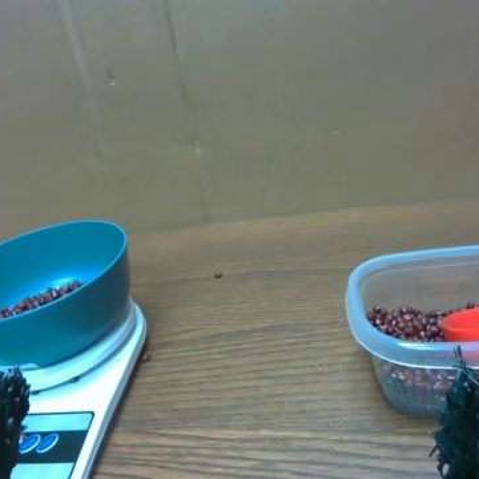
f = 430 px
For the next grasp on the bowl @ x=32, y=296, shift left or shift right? left
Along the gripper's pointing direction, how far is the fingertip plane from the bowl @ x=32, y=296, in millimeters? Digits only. 301
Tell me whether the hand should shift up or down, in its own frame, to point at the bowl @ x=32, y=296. down
